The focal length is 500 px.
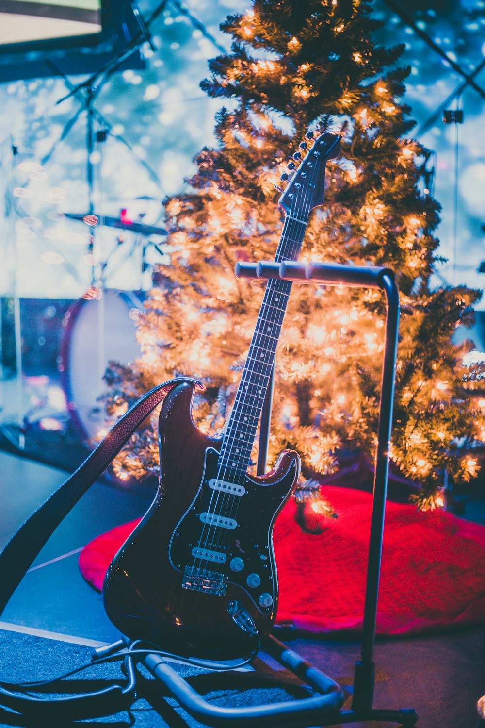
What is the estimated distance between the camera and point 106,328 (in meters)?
3.17

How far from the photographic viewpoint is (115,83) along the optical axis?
366 cm

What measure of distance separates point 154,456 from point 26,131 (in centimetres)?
326

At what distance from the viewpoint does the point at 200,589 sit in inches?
41.5

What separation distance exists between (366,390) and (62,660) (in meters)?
1.29

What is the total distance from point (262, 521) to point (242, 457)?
0.15 meters

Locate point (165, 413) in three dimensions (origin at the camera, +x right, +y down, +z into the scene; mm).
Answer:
(-167, 108, 1091)

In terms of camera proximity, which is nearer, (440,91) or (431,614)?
(431,614)

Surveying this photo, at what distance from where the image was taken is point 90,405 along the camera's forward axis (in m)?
3.35

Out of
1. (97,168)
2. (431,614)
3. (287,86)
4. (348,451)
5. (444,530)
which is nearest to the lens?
(431,614)

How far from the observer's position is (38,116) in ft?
12.7

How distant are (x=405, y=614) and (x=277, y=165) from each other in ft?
5.14

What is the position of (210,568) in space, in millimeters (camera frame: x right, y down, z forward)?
(-68, 432, 1062)

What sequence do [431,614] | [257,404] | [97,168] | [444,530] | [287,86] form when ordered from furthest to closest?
[97,168], [444,530], [287,86], [431,614], [257,404]

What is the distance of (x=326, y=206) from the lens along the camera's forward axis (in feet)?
6.12

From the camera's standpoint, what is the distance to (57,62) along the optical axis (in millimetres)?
3676

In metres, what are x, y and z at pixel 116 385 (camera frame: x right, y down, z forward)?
(-0.51, 0.09, 2.05)

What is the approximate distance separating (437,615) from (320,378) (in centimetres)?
93

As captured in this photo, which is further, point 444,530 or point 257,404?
point 444,530

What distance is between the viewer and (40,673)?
122cm

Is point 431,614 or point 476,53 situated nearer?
point 431,614

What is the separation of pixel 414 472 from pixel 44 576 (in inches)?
53.9

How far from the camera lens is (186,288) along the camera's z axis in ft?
6.59
